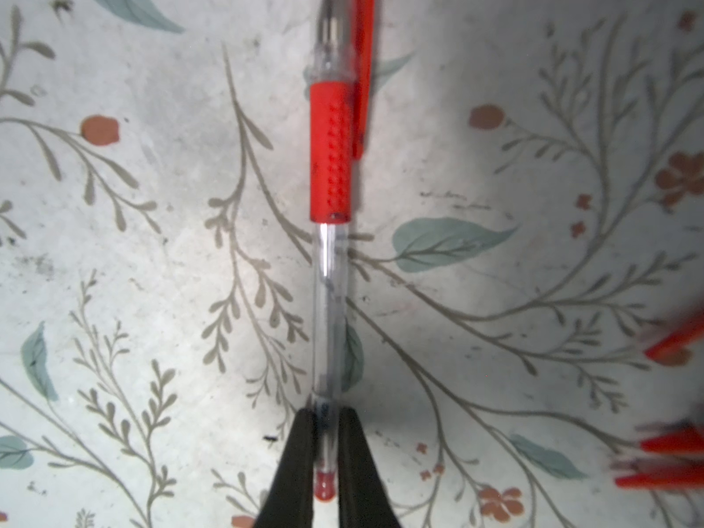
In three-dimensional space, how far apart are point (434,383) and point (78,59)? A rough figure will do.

128 millimeters

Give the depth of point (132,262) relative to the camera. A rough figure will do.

83 millimeters

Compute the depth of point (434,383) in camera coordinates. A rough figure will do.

93 millimeters

